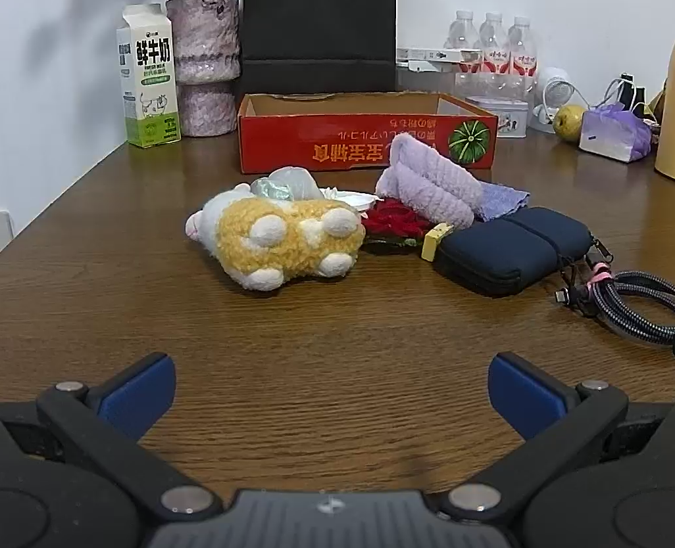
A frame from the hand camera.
Judge whether the rolled lilac towel @ (427,182) lies more than 20 cm away from the camera.
1) Yes 2) No
-> 1
Judge whether the navy zip pouch @ (509,245) lies more than 20 cm away from the camera.
1) Yes 2) No
-> 1
Judge whether pixel (300,93) lies more than 100 cm away from the camera.
1) No 2) Yes
-> 1
Judge whether the red flower @ (393,218) lies more than 60 cm away from the camera.
1) Yes 2) No
-> 2
Judge whether pixel (197,63) lies more than 40 cm away from the camera.
1) Yes 2) No
-> 1
Judge whether the milk carton @ (147,83) lies more than 100 cm away from the camera.
1) No 2) Yes
-> 1
Need to know how much deeper the open red cardboard box @ (368,133) is than the yellow plush toy @ (285,234).
1) 8.4 cm 2) 14.8 cm 3) 25.9 cm
-> 3
